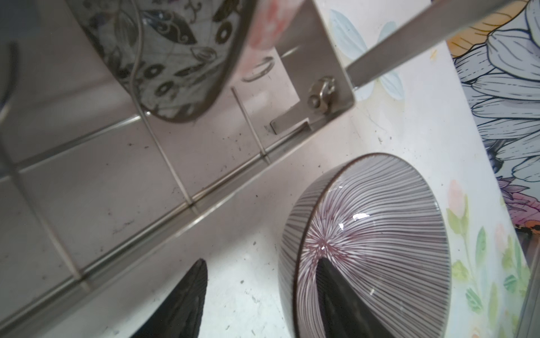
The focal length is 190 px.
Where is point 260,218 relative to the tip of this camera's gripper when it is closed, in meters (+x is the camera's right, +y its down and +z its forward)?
(-0.002, -0.015, 0.036)

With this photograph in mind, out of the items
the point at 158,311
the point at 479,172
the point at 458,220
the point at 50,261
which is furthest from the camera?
the point at 479,172

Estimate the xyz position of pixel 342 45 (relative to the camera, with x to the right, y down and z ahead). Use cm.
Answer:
(7.6, -10.4, 18.0)

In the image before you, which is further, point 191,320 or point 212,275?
point 212,275

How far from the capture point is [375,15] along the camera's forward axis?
20.5cm

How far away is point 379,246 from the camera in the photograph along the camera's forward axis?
0.136m

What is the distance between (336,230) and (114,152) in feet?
0.485

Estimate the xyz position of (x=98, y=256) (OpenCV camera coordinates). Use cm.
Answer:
(-8.2, 4.4, 9.4)

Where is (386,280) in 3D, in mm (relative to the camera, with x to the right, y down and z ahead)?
(84, 75, 129)

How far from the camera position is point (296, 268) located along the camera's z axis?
74 mm

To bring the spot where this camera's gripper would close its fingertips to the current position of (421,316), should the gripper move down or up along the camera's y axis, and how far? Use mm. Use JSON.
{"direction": "down", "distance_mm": 34}

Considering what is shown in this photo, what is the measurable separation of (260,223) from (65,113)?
0.120m

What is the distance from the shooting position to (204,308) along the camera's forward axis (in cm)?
11.2

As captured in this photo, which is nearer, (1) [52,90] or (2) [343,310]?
(2) [343,310]

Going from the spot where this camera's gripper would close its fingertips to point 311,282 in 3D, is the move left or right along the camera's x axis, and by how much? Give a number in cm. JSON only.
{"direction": "right", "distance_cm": 3.3}

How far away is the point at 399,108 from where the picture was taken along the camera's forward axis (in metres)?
0.208

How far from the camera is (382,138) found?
0.191 m

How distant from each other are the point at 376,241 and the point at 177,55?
162mm

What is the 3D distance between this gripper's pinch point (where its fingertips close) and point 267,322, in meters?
0.059

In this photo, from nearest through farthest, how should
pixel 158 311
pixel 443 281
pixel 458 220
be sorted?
pixel 158 311 → pixel 443 281 → pixel 458 220

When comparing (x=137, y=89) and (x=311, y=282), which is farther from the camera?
(x=311, y=282)

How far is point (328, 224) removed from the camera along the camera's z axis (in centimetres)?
13.7

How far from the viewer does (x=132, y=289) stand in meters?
0.099

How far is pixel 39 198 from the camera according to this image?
88 millimetres

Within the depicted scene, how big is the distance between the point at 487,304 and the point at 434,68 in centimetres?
29.4

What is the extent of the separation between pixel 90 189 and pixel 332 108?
124 mm

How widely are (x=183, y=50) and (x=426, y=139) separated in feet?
0.882
